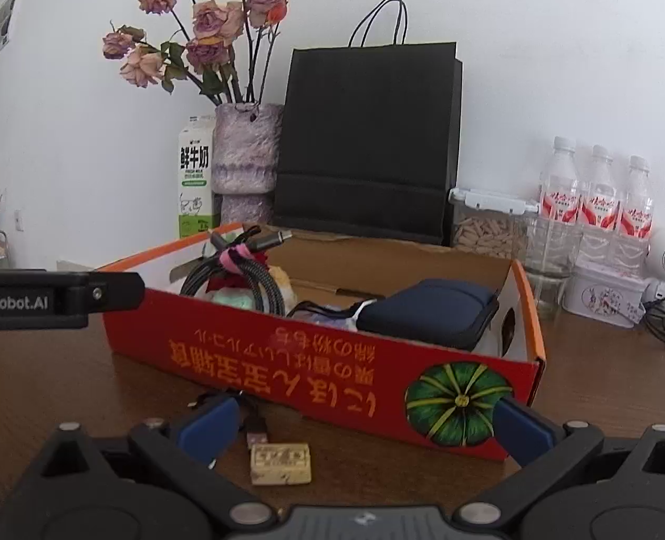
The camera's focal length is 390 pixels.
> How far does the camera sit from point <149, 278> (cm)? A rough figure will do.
Roughly 33 cm
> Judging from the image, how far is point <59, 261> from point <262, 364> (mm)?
Roughly 1278 mm
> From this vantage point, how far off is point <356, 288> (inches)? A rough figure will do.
Roughly 18 in
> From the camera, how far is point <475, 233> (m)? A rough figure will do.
Roughly 0.48 m
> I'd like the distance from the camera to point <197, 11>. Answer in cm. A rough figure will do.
Roughly 44 cm
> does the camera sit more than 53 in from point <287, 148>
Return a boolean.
False
